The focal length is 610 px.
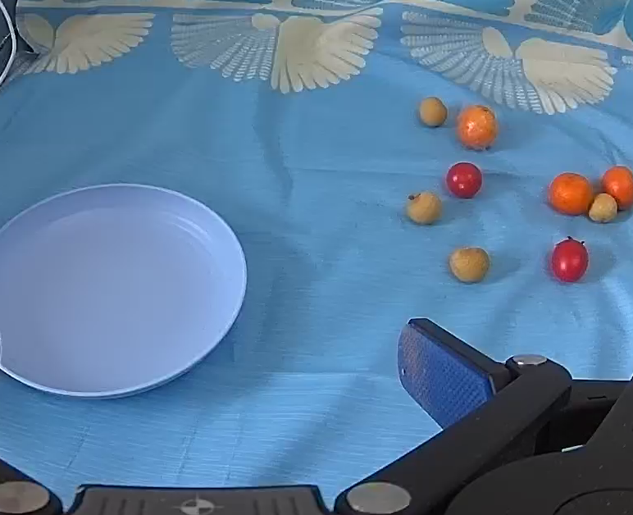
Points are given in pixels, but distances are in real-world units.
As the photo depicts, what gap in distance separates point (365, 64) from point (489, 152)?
176mm

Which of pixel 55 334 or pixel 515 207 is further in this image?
pixel 515 207

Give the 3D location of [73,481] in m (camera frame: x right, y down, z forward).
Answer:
(-0.133, 0.133, 0.318)

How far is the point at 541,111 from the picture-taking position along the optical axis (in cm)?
59.5

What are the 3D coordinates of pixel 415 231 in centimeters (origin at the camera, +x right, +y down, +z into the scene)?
(7.8, -1.9, 47.9)

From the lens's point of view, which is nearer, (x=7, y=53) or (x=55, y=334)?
(x=55, y=334)

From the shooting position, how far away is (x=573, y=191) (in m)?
0.487

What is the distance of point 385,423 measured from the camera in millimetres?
360

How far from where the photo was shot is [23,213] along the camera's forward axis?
0.429 metres

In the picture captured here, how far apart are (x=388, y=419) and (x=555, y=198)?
0.829ft

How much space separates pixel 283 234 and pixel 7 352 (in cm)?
22.1

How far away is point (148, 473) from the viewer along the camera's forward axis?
1.076 ft

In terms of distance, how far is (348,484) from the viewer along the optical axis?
33.4 cm

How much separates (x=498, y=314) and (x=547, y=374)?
0.342m

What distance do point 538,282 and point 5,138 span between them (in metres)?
0.496

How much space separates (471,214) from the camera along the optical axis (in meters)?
0.493

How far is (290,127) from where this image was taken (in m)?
0.566

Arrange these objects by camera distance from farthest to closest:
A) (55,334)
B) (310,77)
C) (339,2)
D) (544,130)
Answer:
(339,2), (310,77), (544,130), (55,334)

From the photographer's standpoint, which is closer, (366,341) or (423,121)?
(366,341)

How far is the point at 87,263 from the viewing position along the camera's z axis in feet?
1.410

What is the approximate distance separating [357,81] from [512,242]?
0.251 m

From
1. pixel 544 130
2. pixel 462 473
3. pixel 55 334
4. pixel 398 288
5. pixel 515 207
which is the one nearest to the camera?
pixel 462 473

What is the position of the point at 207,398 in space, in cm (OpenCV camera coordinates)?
(-6.4, 8.7, 36.7)
